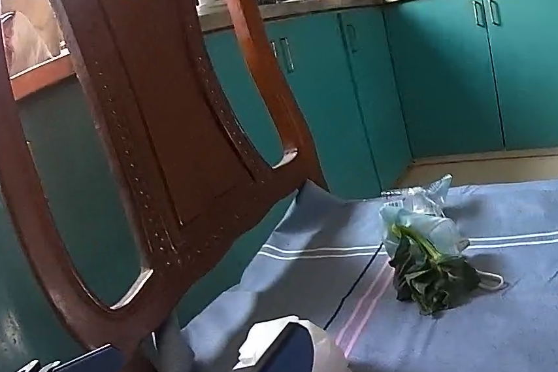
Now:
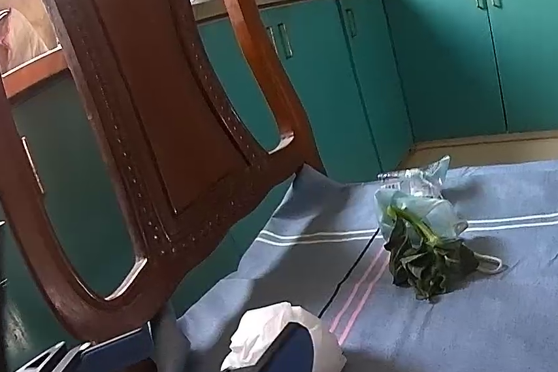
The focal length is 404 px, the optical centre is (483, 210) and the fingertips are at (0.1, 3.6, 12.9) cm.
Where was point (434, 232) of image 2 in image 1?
[437, 249]
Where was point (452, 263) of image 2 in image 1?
[455, 280]
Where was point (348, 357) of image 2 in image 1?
[354, 369]
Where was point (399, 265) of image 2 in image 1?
[403, 281]
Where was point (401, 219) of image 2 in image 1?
[405, 236]
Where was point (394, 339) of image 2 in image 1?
[399, 353]
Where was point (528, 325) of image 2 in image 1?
[530, 340]
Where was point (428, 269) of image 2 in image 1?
[432, 285]
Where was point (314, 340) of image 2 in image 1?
[316, 345]
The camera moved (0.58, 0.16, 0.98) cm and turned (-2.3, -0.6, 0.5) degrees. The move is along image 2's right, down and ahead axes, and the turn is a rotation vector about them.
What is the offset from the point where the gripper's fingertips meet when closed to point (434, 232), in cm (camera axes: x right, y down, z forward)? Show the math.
Same point in image 1: (437, 249)
Lens distortion: small
Corrected for the turn = (437, 249) rotated by (2.3, 0.6, -0.5) degrees = (442, 233)
Shift in x = 442 - 434 = 8 px, too small to triangulate
Depth by eye ≈ 32.2 cm
Right of the camera = (x - centre x) * depth / focal length = (434 - 483) * 32.2 / 404 = -3.9 cm
Down from the camera = (y - centre y) * depth / focal length = (232 - 210) * 32.2 / 404 = 1.8 cm
Offset = (right, down, depth) - fingertips = (-3.9, 1.8, 32.2) - (0.1, 3.6, 12.9) = (-4.0, -1.8, 19.3) cm
Between the fingers? no
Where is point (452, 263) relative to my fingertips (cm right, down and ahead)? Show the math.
Same point in image 1: (455, 280)
Lens distortion: small
Corrected for the turn = (455, 280) rotated by (2.3, 0.6, -0.5) degrees = (460, 264)
Shift in x = 460 - 452 = 8 px, too small to triangulate
Depth by eye ≈ 31.1 cm
Right of the camera = (x - centre x) * depth / focal length = (452 - 483) * 31.1 / 404 = -2.4 cm
Down from the camera = (y - centre y) * depth / focal length = (263 - 210) * 31.1 / 404 = 4.1 cm
Offset = (right, down, depth) - fingertips = (-2.4, 4.1, 31.1) - (0.1, 3.6, 12.9) = (-2.5, 0.5, 18.2) cm
Between the fingers? no
